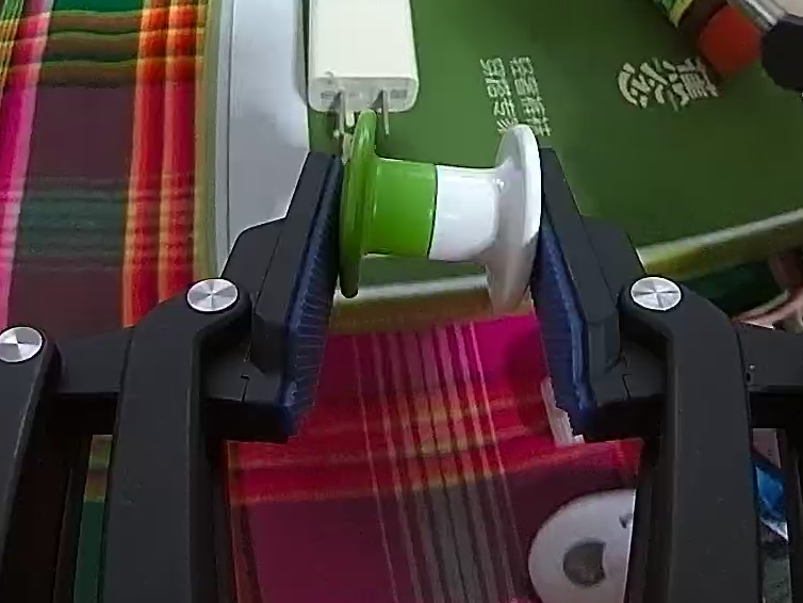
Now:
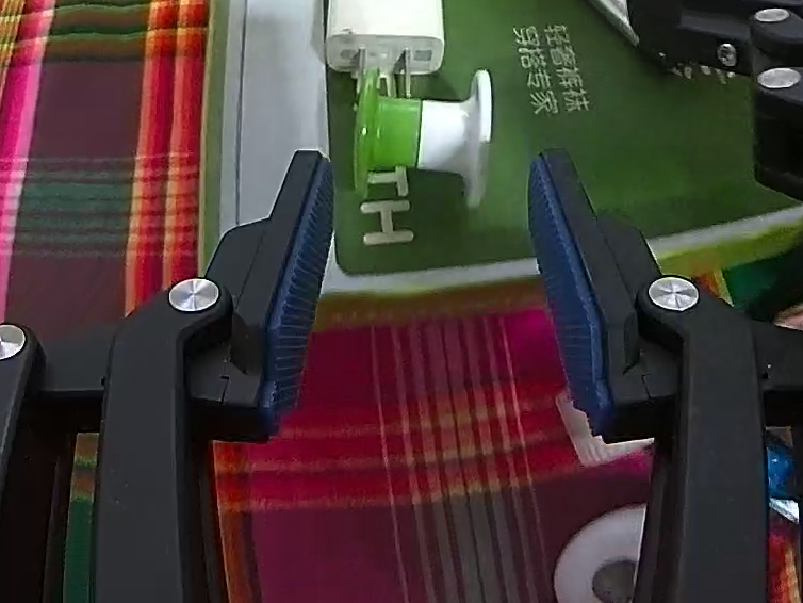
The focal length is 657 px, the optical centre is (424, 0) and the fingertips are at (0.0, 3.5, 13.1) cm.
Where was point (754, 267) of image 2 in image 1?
[706, 278]
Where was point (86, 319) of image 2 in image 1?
[86, 331]
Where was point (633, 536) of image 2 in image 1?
[603, 522]
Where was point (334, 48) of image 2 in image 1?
[315, 88]
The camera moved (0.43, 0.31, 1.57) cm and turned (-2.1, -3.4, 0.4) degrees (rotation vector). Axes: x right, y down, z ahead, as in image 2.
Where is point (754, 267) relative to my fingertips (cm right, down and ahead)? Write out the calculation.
Same point in image 1: (706, 278)
Lens distortion: significant, but it mostly cancels in the depth
With the camera's turn undone = (706, 278) rotated by (2.1, 3.4, -0.4) degrees = (751, 255)
Disparity in y = 255 − 267 = -12 px
Pixels from centre = 255 − 0 = 255 px
Depth = (focal length × move down − pixels from centre × move ahead) / disparity = (657 × 0.31 − 255 × 1.57) / (-12) = (203.67 − 400.35) / (-12) = -196.68 / (-12) = 16.4 cm
Right of the camera ≈ 9.7 cm
Down from the camera ≈ 7.8 cm
Offset = (right, down, depth) − fingertips = (9.7, 7.8, 16.4) − (0.0, 3.5, 13.1) = (9.7, 4.3, 3.3) cm
Between the fingers? no
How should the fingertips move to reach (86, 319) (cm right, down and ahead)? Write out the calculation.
Same point in image 1: (86, 331)
Lens distortion: significant, but it mostly cancels in the depth
With the camera's turn undone = (86, 331) rotated by (2.1, 3.4, -0.4) degrees = (141, 295)
Disparity in x = 141 − 86 = 55 px
Pixels from centre = 141 − 424 = -283 px
Depth = (focal length × move right − pixels from centre × move ahead) / disparity = (657 × 0.43 − (-283) × 1.57) / 55 = (282.51 − (-444.31)) / 55 = 726.82 / 55 = 13.2 cm
Right of the camera ≈ -8.3 cm
Down from the camera ≈ 7.8 cm
Offset = (right, down, depth) − fingertips = (-8.3, 7.8, 13.2) − (0.0, 3.5, 13.1) = (-8.3, 4.3, 0.1) cm
Between the fingers? no
